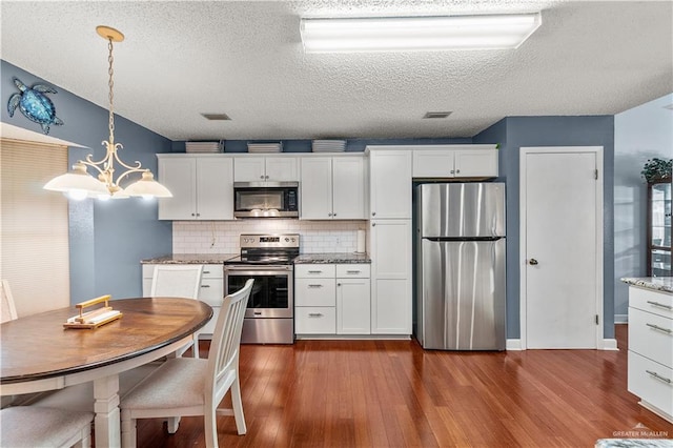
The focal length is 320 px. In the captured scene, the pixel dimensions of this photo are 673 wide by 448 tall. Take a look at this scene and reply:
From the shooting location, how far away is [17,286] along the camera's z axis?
2.53 metres

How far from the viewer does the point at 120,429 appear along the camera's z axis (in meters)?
1.56

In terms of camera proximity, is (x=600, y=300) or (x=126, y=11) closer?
(x=126, y=11)

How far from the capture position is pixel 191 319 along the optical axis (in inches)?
73.0

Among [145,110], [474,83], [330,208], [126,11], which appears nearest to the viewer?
[126,11]

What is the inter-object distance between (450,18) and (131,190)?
1976 millimetres

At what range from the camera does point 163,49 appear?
2.02m

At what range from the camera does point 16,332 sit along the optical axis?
1.61 m

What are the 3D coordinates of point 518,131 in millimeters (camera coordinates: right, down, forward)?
(1906, -961, 3387)

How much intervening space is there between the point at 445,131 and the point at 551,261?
185cm

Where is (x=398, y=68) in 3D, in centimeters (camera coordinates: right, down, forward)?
(44, -110, 231)

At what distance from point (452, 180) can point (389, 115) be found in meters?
1.14

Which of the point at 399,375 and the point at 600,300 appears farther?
the point at 600,300

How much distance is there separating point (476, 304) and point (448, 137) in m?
2.14

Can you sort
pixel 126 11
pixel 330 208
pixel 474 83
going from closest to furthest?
pixel 126 11 < pixel 474 83 < pixel 330 208

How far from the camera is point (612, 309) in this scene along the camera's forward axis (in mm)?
3322

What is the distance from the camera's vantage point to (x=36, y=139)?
8.34 feet

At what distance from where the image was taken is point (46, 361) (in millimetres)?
1290

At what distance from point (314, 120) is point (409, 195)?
1309 mm

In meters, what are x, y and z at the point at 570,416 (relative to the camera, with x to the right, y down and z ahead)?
(1.59, 1.31, 2.21)

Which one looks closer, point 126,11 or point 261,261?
point 126,11

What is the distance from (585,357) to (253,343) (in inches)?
132

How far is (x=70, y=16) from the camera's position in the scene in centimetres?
169
